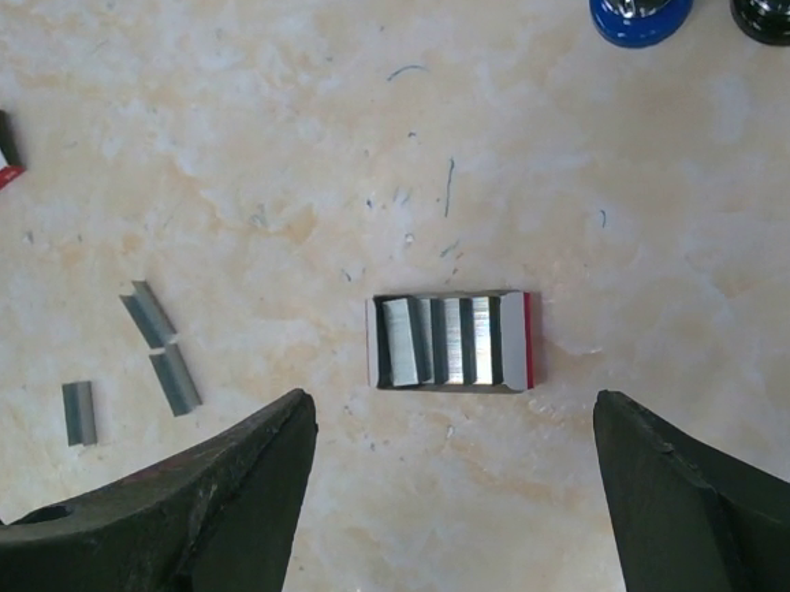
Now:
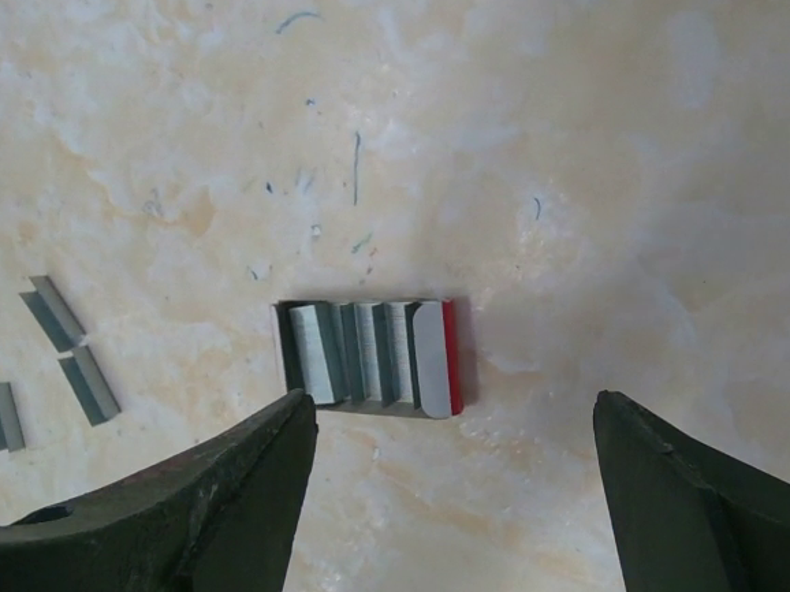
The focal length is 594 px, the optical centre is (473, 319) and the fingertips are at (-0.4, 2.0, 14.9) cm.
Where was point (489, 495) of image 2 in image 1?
[554, 464]
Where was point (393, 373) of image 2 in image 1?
[471, 358]
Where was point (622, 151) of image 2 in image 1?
[673, 174]
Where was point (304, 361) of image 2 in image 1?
[392, 348]
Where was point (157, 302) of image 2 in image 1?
[252, 303]
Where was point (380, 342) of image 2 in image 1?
[463, 330]
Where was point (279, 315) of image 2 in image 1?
[375, 306]
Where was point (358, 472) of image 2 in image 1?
[432, 450]
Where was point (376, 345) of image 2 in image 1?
[460, 332]
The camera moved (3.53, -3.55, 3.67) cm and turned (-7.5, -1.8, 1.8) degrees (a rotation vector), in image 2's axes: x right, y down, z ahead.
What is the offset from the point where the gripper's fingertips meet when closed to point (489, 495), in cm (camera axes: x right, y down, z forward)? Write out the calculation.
In image 1: (554, 464)
Lens distortion: small
Without the rotation = (554, 464) rotated by (7.5, 1.8, -1.8) degrees = (574, 381)
Shift in y = 381 − 495 = -114 px
Pixels from centre = 381 − 319 = 62 px
Depth = (focal length × move down − pixels from centre × move ahead) / shift = (594 × (-3.55) − 62 × 3.67) / (-114) = (-2108.7 − 227.54) / (-114) = -2336.24 / (-114) = 20.5 cm
Right of the camera = (x − centre x) × depth / focal length = (489 − 473) × 20.5 / 594 = 0.6 cm
Down from the camera = (y − centre y) × depth / focal length = (495 − 319) × 20.5 / 594 = 6.1 cm
From the fingertips = (right, down, depth) − fingertips = (0.6, 6.1, 20.5) − (-0.4, 2.0, 14.9) = (1.0, 4.1, 5.6) cm
If I closed now, would that point be between the fingertips? no
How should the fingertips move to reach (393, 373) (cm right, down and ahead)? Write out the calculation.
In image 1: (471, 358)
Lens distortion: small
Without the rotation = (471, 358) rotated by (7.5, 1.8, -1.8) degrees = (490, 280)
Shift in x = 490 − 393 = 97 px
Pixels from centre = 490 − 473 = 17 px
Depth = (focal length × move right − pixels from centre × move ahead) / shift = (594 × 3.53 − 17 × 3.67) / 97 = (2096.82 − 62.39) / 97 = 2034.43 / 97 = 21.0 cm
Right of the camera = (x − centre x) × depth / focal length = (393 − 473) × 21.0 / 594 = -2.8 cm
Down from the camera = (y − centre y) × depth / focal length = (373 − 319) × 21.0 / 594 = 1.9 cm
From the fingertips = (right, down, depth) − fingertips = (-2.8, 1.9, 21.0) − (-0.4, 2.0, 14.9) = (-2.4, -0.1, 6.1) cm
If I closed now, would that point be between the fingertips? no
